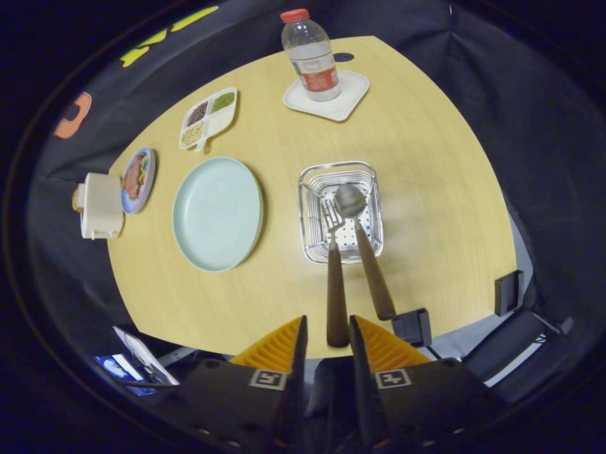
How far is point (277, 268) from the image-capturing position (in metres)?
0.294

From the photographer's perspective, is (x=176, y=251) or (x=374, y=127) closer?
(x=374, y=127)

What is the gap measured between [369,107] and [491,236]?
11.87 inches

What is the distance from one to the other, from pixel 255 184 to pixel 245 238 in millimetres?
93

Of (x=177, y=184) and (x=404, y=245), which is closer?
(x=404, y=245)

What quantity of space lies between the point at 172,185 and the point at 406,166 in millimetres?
458

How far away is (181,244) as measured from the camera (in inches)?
12.87

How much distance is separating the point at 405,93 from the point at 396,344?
0.399m

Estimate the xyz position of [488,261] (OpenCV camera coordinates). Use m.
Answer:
(0.264, 0.058, 0.198)

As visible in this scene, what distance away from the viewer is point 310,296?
0.278m

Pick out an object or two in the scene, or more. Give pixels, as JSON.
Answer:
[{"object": "wire cutlery holder", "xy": [310, 188]}, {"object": "fork", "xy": [334, 278]}]

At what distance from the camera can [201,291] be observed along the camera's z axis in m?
0.342

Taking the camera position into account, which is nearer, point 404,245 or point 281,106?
point 404,245

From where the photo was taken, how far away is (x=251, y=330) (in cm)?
30.9

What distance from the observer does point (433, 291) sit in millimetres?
223

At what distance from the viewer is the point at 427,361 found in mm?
60

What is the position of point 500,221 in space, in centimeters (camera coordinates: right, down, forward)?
(29.1, -1.3, 19.3)

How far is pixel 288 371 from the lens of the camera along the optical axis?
0.069 metres
